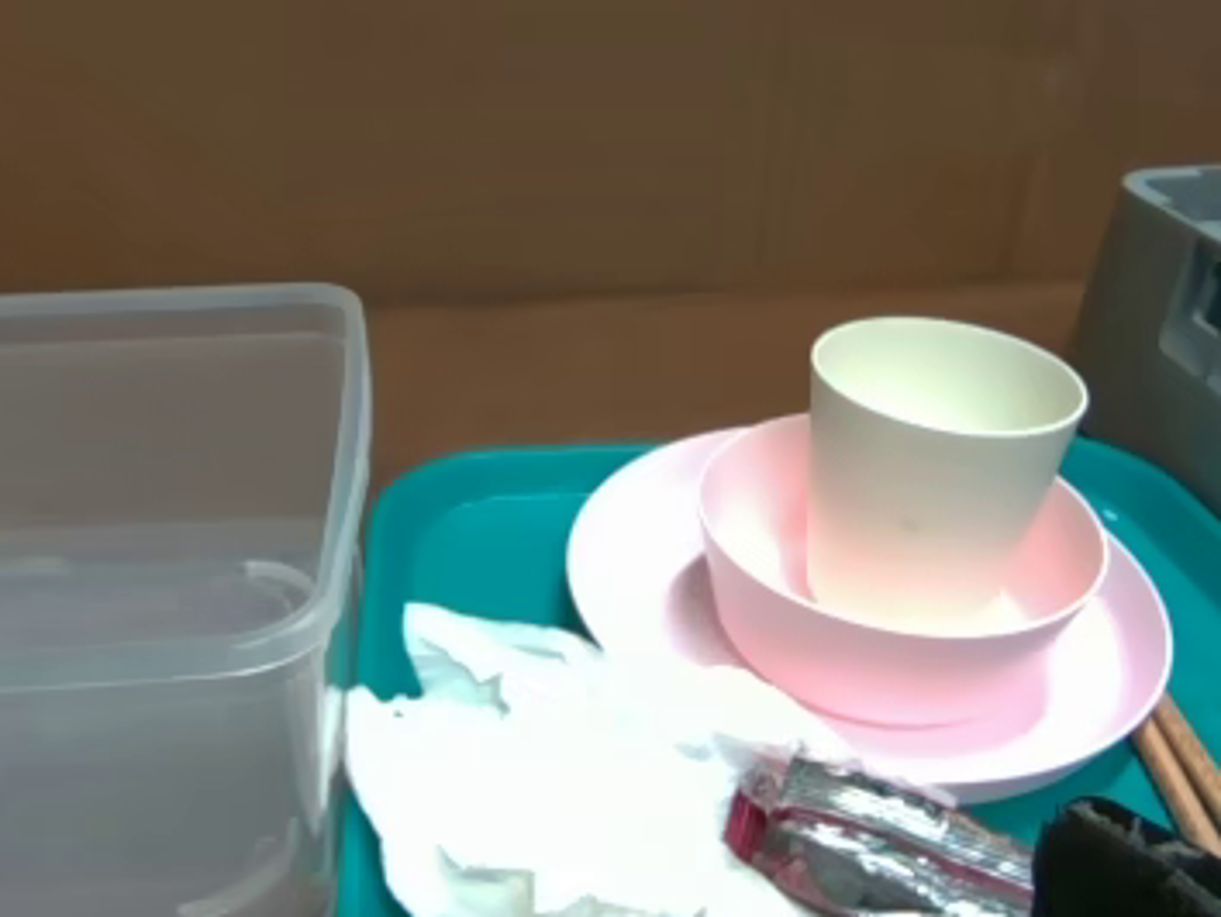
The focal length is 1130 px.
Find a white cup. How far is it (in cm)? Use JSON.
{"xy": [943, 398], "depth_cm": 34.3}
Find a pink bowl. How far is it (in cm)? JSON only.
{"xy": [874, 673], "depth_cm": 30.4}
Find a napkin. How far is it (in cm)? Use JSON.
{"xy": [546, 777], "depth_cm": 29.1}
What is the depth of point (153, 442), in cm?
38.9
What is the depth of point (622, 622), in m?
0.36
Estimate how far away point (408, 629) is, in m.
0.34
